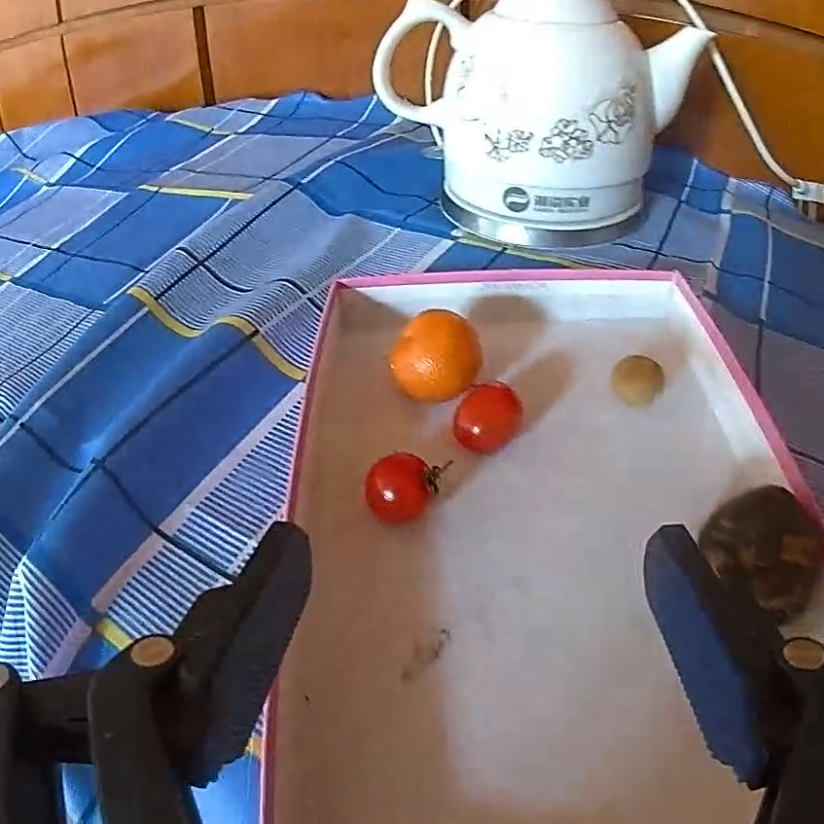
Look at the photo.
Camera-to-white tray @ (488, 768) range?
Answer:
15.4 centimeters
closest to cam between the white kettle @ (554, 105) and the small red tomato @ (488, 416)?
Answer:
the small red tomato
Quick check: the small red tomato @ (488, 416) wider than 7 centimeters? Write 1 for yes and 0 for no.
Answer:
0
